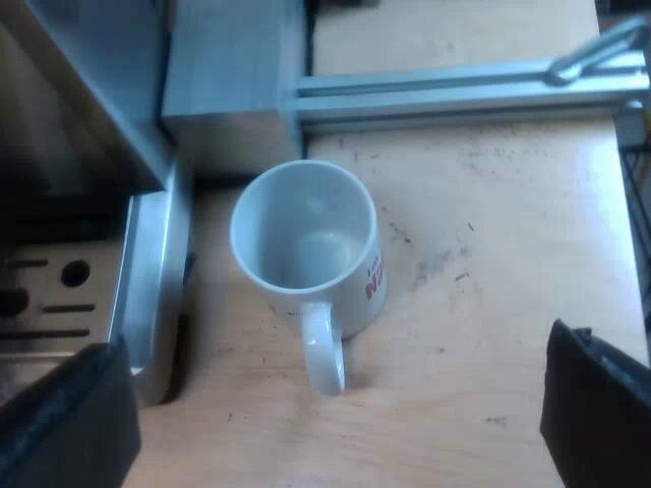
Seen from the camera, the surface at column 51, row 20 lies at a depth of 0.289 m.
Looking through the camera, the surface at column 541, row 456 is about 0.363 m away.
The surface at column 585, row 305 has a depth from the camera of 0.394 m.
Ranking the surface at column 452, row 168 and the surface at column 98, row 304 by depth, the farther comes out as the surface at column 452, row 168.
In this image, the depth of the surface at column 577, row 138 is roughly 0.441 m.
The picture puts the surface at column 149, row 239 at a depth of 0.392 m.
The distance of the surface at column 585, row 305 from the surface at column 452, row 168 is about 0.131 m.
